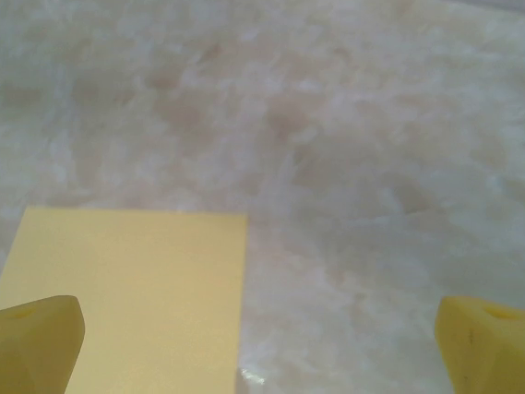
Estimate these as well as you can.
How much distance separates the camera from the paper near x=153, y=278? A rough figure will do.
I'd say 273 mm.
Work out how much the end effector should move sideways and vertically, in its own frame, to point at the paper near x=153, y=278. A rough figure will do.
The gripper should go 78 mm left and 115 mm down.
